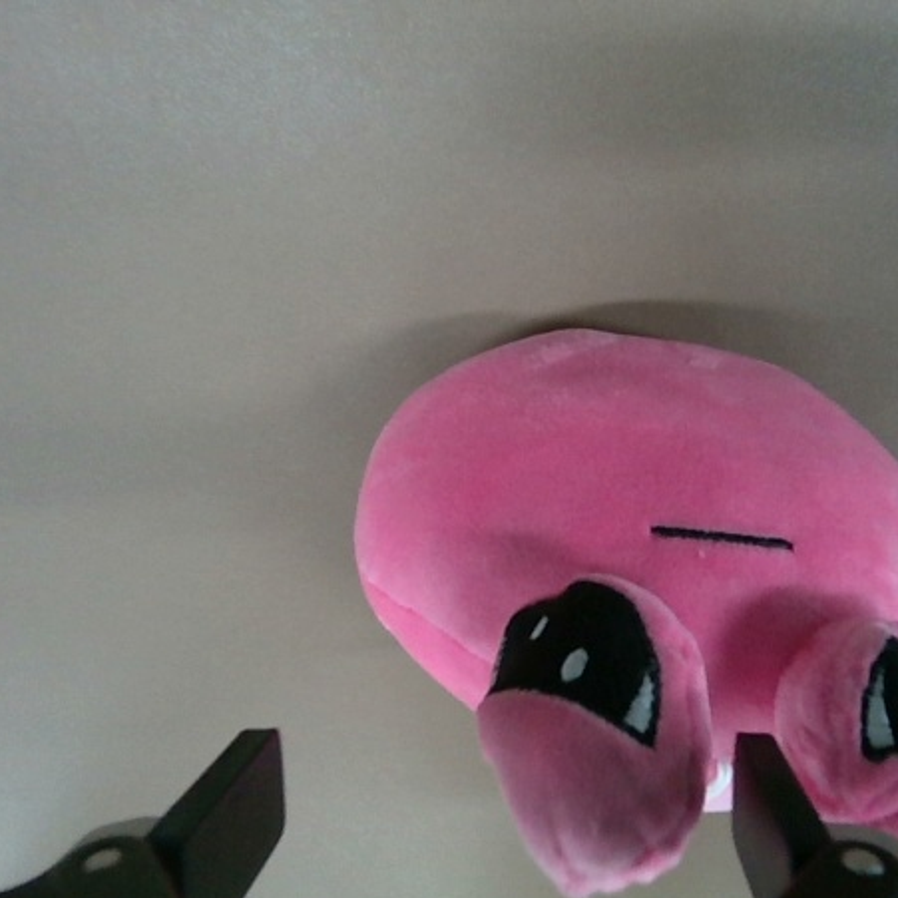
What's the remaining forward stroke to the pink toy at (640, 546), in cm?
1.7

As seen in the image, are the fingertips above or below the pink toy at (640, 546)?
below

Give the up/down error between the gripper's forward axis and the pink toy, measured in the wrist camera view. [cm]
4.7 up

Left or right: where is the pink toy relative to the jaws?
right

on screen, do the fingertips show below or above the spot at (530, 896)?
above

